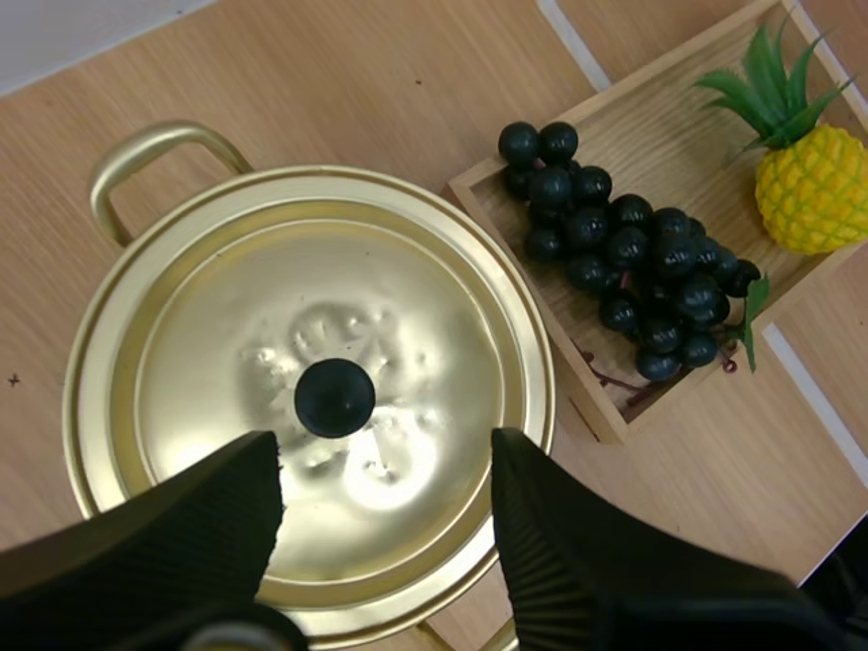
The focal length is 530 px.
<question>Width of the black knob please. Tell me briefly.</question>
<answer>About 2.7 cm across.</answer>
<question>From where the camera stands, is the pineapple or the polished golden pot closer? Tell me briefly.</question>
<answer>It looks like the polished golden pot is nearer.</answer>
